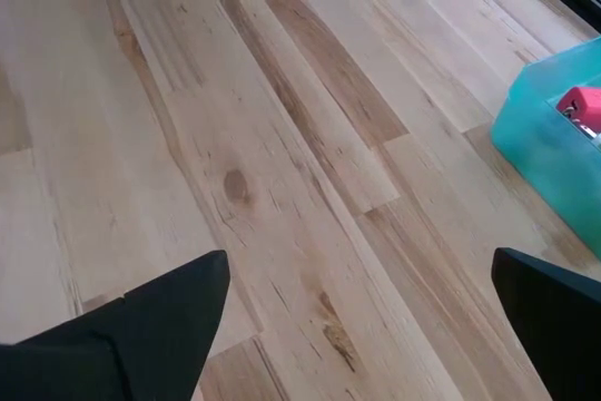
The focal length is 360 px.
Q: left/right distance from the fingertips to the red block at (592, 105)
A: I'd say 215 millimetres to the right.
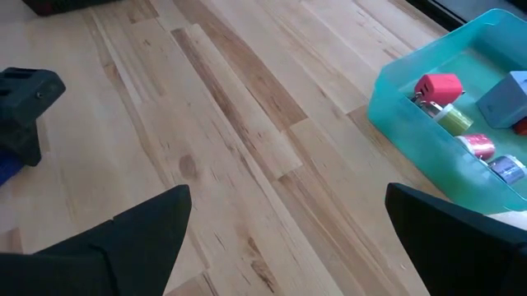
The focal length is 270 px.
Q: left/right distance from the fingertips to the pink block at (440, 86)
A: I'd say 199 millimetres to the right.
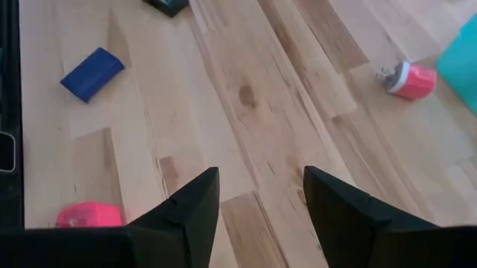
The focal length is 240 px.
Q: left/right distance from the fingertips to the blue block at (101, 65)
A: I'd say 176 millimetres to the left.
